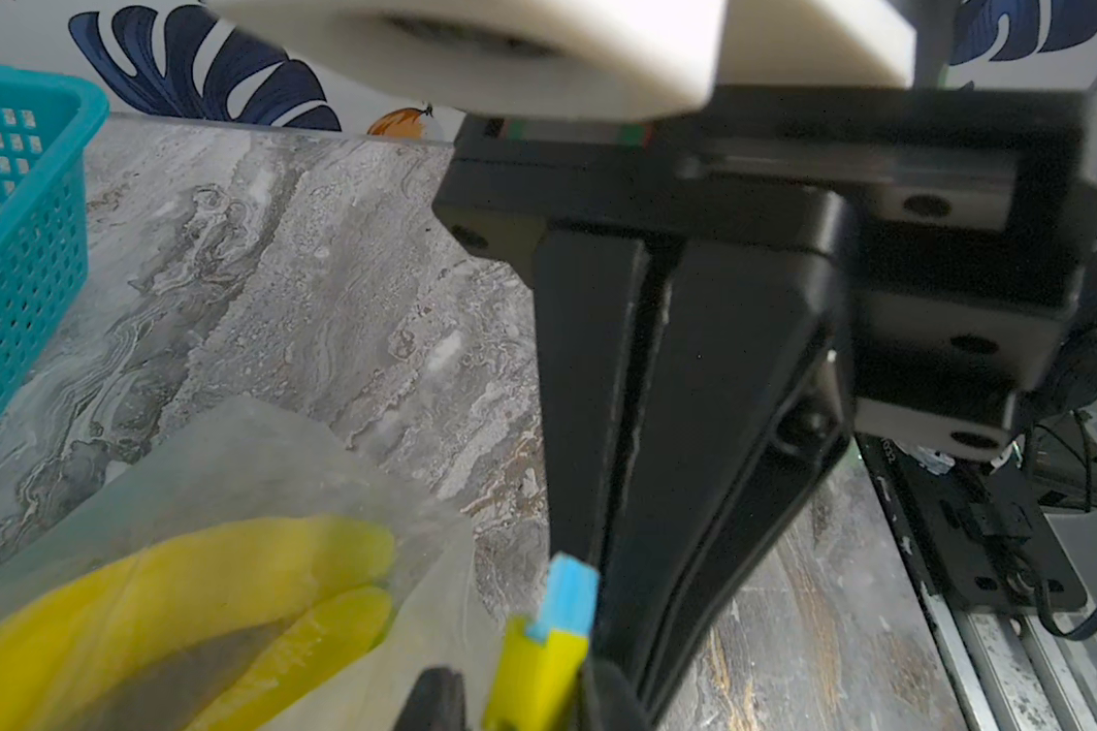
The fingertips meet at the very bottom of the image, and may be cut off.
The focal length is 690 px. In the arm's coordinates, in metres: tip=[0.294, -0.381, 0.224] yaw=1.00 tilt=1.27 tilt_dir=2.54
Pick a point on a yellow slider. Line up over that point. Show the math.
Yellow slider: at (529, 684)
Going straight down, the gripper lands at: (526, 705)
Offset right in the image ≈ 0.001 m
Offset up in the image ≈ -0.001 m
Image right, in the arm's axes = (cos(yaw), sin(yaw)) = (cos(1.00), sin(1.00)) = (0.540, 0.841)
Image up, in the arm's axes = (-sin(yaw), cos(yaw)) = (-0.841, 0.540)
Move = offset right × image right + offset up × image up = 0.001 × (0.540, 0.841) + (-0.001) × (-0.841, 0.540) = (0.001, 0.000) m
Goal = tip + move = (0.294, -0.381) + (0.001, 0.000) = (0.295, -0.381) m
Length of the move = √(0.001² + 0.000²) = 0.001 m
Lined up to begin with (within 0.02 m)? 0.001 < 0.02, so yes
